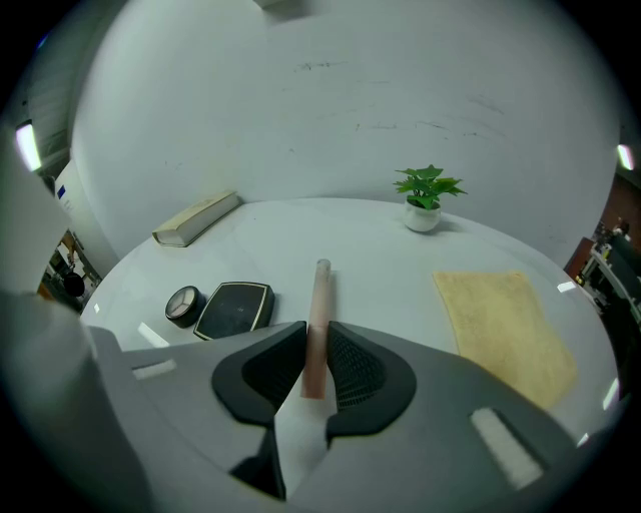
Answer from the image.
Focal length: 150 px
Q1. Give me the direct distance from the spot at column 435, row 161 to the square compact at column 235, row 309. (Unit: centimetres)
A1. 46.8 centimetres

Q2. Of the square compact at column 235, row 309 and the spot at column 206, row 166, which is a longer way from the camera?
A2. the spot at column 206, row 166

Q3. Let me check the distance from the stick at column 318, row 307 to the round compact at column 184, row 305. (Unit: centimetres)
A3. 15.1 centimetres

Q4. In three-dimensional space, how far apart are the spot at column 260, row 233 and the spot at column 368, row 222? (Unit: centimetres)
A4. 19.3 centimetres

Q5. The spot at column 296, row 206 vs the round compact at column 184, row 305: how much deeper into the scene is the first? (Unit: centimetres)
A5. 22.1 centimetres

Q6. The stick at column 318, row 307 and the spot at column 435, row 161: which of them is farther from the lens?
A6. the spot at column 435, row 161

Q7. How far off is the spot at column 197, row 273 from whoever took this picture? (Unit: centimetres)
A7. 19.7 centimetres

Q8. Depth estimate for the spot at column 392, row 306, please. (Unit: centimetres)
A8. 13.1 centimetres

